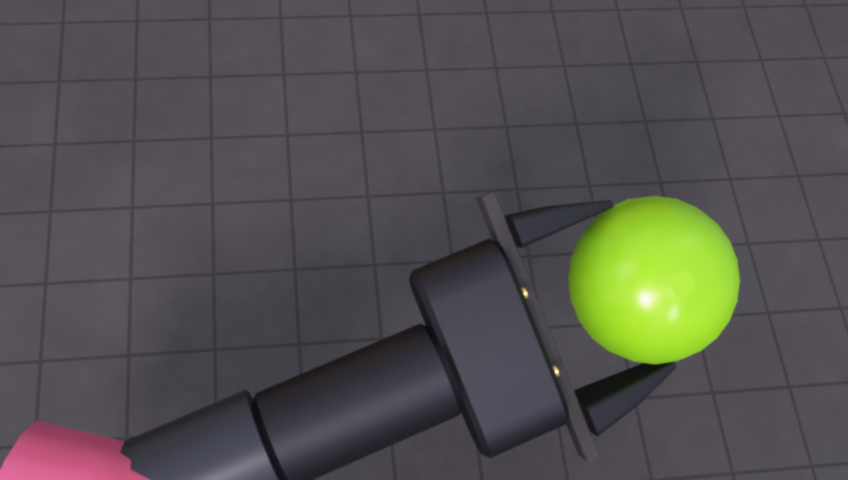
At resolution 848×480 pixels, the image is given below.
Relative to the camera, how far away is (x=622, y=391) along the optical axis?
0.405 metres

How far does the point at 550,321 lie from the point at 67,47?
0.334 metres

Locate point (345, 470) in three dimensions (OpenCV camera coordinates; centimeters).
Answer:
(-4.0, 11.7, 51.0)

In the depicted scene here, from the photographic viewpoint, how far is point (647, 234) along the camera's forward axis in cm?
38.8

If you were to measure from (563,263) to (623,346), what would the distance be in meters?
0.180

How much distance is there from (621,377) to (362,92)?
274 millimetres

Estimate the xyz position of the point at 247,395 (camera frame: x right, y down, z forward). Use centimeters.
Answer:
(-6.9, 6.1, 39.6)

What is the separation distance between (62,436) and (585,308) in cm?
20.9

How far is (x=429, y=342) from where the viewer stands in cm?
39.3

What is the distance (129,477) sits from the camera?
37.1 cm

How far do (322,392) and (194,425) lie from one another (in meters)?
0.050

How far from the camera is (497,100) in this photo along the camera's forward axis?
24.59 inches

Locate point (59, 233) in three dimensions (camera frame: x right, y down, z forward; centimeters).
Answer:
(-20.1, -0.4, 55.5)

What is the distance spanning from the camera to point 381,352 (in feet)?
1.294

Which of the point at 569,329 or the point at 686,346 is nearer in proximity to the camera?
the point at 686,346

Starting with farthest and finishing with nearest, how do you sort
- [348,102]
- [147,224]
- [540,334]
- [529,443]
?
[348,102]
[147,224]
[529,443]
[540,334]

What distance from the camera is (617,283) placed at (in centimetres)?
38.8

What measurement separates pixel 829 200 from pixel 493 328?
31.6 cm

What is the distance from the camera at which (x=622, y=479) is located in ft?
1.710

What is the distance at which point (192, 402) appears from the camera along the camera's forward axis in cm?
51.8

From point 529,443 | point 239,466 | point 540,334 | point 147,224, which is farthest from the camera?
point 147,224
